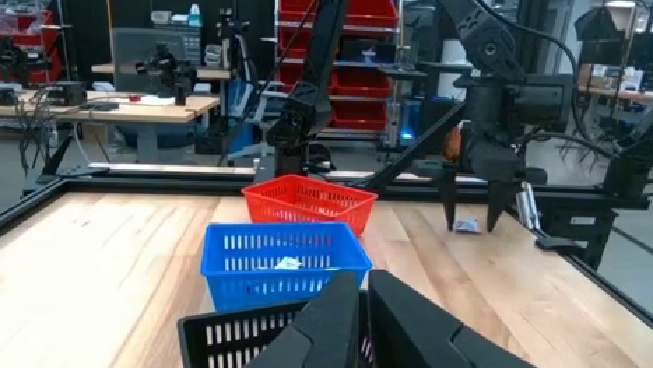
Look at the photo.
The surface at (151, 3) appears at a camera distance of 509.5 cm.
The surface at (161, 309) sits 42.5 cm from the camera.
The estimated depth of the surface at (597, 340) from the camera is 41.1 cm.
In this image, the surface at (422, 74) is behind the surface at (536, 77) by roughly 382.7 cm.
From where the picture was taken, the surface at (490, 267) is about 55.2 cm away.
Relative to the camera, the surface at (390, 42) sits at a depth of 498.3 cm.
